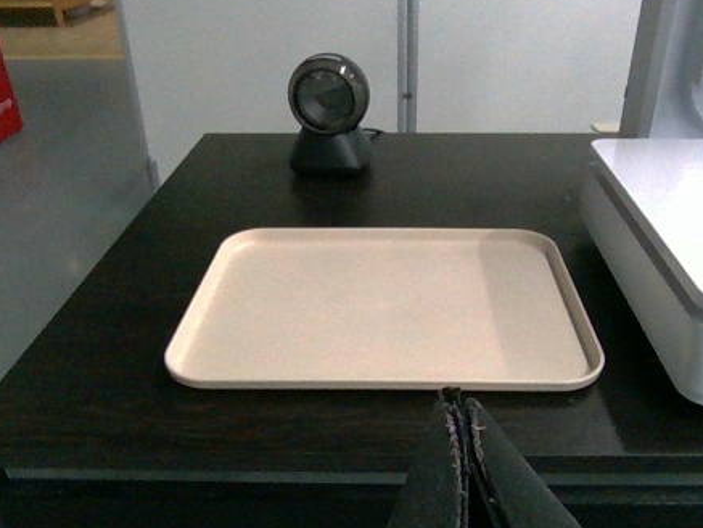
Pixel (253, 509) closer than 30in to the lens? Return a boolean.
True

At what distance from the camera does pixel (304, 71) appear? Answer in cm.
~73.1cm.

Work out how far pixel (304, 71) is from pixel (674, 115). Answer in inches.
~15.7in.

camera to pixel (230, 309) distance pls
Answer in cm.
~52.5cm.

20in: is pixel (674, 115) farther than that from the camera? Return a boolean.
True

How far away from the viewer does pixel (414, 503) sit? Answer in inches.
~3.0in.

